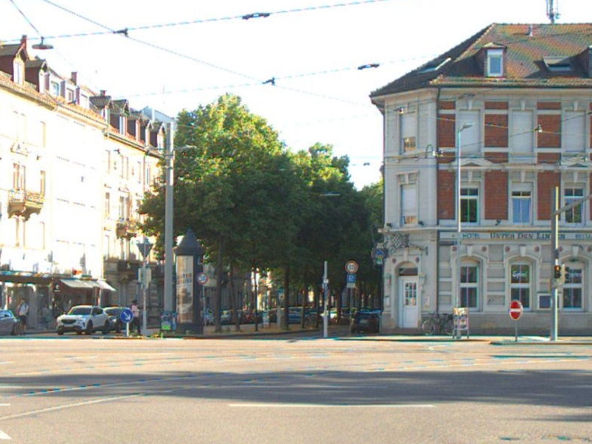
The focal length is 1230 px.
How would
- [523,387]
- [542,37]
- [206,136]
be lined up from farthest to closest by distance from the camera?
[206,136] → [542,37] → [523,387]

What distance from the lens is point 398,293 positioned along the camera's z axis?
2371 inches

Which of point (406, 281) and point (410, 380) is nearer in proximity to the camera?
point (410, 380)

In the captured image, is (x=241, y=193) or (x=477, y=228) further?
(x=241, y=193)

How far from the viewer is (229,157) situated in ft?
225

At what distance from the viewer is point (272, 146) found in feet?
231

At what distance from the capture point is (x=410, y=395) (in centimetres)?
1866

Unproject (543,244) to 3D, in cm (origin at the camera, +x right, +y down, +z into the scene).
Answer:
(1165, 105, 5938)

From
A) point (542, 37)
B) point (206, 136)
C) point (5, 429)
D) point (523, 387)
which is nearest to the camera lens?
point (5, 429)

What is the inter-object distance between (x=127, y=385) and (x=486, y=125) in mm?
42164

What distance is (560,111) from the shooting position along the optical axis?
59.9 meters

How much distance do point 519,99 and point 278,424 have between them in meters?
47.3

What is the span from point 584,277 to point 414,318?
26.9ft

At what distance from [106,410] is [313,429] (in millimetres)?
3066

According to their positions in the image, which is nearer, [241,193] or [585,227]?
[585,227]

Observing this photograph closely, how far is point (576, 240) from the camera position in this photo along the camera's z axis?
59484mm

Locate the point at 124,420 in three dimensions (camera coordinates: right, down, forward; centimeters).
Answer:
(-201, 222, 1421)

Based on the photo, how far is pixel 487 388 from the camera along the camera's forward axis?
20141 millimetres

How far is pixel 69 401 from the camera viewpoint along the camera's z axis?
16415 mm

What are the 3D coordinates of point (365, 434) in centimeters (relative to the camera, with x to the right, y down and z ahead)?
(76, 222, 1348)

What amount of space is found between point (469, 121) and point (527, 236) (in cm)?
584

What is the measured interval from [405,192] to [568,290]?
29.0ft

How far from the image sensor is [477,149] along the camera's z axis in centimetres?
5938
